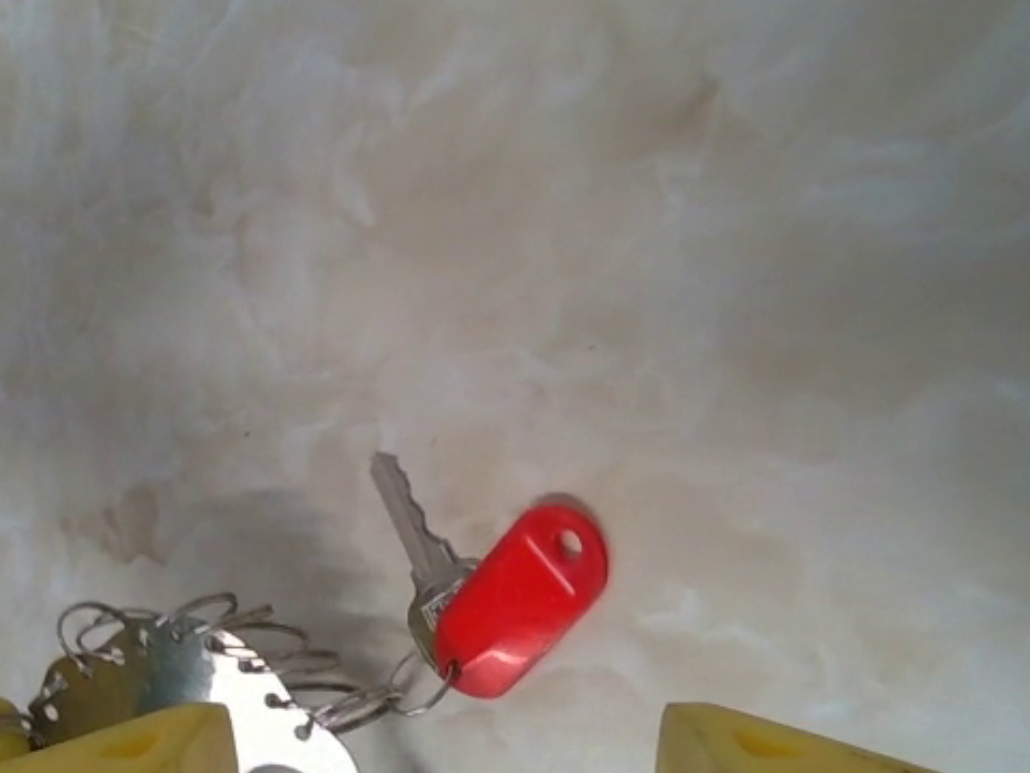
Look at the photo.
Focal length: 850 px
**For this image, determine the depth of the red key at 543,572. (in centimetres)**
roughly 16 cm

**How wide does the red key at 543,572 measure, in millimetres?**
roughly 21 mm

